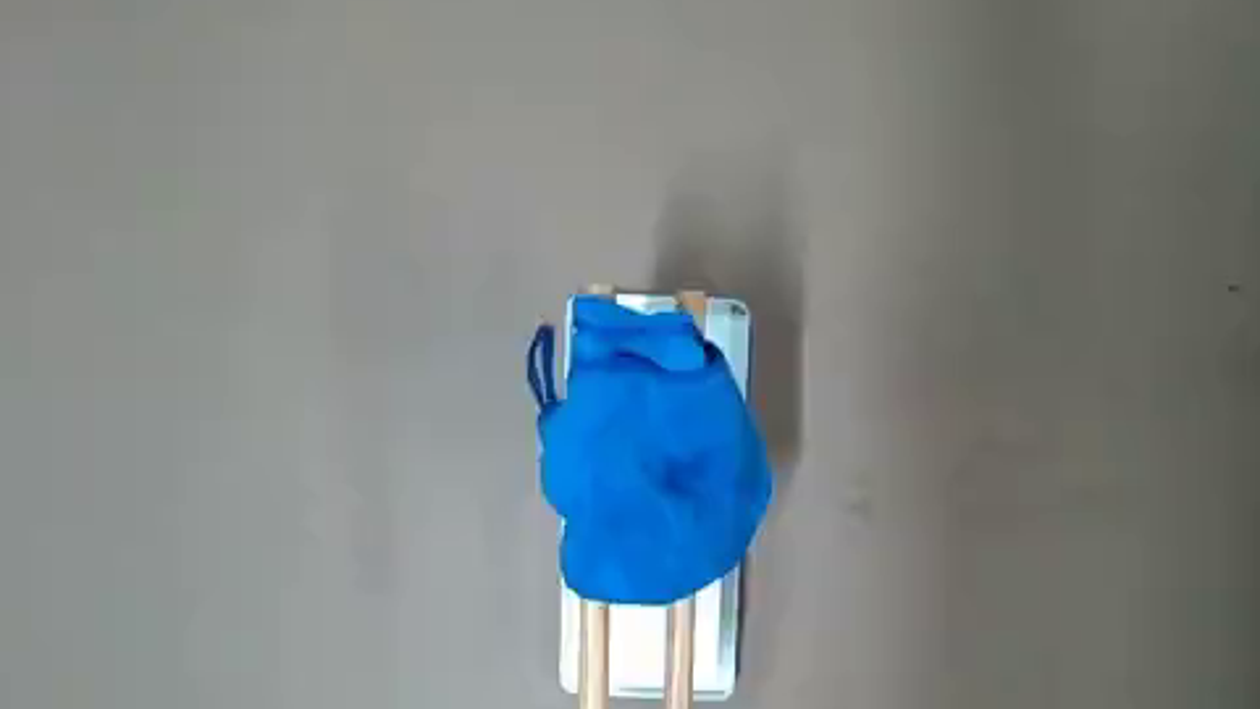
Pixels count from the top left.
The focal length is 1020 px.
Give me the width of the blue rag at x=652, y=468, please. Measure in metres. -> I'd say 0.099 metres.
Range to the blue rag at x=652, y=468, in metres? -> It's 0.454 metres away.
